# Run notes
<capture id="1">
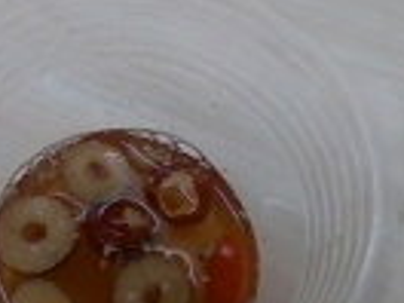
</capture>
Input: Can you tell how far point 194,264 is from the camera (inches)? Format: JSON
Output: {"estimate_in": 5.1}
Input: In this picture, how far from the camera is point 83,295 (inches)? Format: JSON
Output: {"estimate_in": 4.9}
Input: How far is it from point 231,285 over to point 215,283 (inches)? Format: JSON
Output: {"estimate_in": 0.1}
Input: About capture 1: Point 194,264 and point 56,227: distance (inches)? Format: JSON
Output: {"estimate_in": 1.1}
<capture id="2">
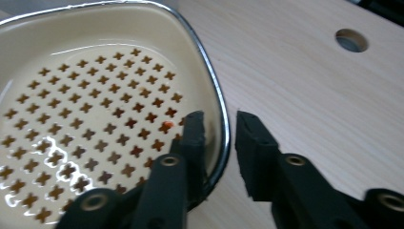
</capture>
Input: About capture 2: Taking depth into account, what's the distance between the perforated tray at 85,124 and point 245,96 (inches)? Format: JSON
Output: {"estimate_in": 7.0}
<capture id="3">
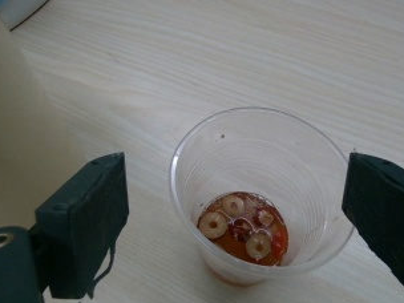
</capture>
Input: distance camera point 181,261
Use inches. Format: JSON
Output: {"estimate_in": 7.2}
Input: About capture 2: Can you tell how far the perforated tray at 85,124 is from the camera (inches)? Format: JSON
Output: {"estimate_in": 6.2}
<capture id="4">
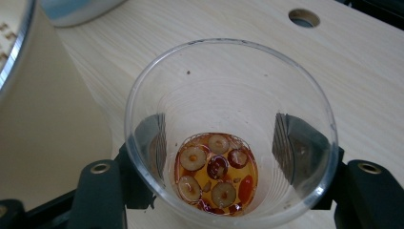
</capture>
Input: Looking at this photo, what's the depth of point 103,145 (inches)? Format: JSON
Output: {"estimate_in": 7.1}
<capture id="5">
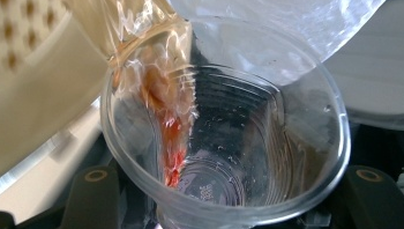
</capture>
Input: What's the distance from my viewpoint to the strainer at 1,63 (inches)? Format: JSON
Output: {"estimate_in": 8.1}
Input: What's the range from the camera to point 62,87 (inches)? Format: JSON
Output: {"estimate_in": 12.0}
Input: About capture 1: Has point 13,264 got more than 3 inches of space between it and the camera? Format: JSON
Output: {"estimate": true}
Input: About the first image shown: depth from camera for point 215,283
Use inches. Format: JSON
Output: {"estimate_in": 5.0}
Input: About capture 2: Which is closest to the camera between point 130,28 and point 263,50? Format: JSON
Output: {"estimate": "point 130,28"}
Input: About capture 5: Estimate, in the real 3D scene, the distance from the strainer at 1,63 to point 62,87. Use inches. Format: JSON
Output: {"estimate_in": 3.9}
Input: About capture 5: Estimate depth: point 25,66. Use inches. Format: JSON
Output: {"estimate_in": 9.2}
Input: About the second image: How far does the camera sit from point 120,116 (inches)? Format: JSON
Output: {"estimate_in": 6.3}
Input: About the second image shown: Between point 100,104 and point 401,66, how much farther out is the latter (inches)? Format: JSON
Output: {"estimate_in": 4.9}
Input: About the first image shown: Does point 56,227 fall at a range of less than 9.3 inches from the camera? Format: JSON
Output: {"estimate": true}
